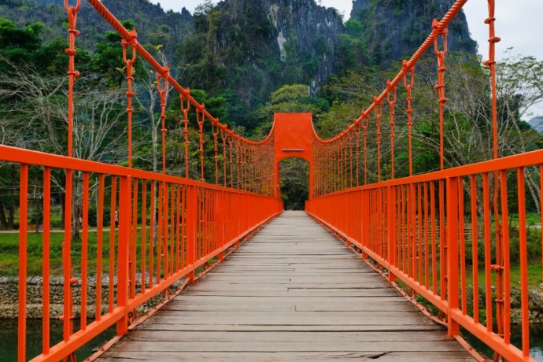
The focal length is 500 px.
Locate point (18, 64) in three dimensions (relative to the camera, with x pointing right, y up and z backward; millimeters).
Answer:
(-7512, 3483, -15238)

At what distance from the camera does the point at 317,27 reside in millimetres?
47602

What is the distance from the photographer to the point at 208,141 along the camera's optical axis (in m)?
17.3

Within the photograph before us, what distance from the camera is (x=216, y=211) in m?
4.19

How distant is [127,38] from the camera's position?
2.50 metres

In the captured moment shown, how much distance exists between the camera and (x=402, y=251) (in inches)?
113

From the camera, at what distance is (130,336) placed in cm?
202

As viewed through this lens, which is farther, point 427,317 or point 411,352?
point 427,317

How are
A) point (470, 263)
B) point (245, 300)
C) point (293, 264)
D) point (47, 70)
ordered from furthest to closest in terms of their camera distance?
point (47, 70)
point (470, 263)
point (293, 264)
point (245, 300)

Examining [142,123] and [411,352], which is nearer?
[411,352]

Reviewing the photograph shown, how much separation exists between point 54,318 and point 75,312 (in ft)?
2.25

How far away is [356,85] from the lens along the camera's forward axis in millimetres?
15234

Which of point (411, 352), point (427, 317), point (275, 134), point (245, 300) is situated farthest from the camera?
point (275, 134)

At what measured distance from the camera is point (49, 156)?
1376mm

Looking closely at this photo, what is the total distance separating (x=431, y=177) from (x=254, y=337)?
99 centimetres

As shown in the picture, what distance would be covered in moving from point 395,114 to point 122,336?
438 inches

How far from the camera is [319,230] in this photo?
804 cm

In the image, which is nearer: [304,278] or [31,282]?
[304,278]

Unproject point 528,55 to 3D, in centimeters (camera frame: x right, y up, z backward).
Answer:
(551, 269, -1050)

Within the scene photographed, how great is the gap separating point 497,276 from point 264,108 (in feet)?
110

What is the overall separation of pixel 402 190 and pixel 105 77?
1464 cm

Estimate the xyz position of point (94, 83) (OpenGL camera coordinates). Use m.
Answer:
(-5.61, 3.13, -16.22)

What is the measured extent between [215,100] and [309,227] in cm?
1338
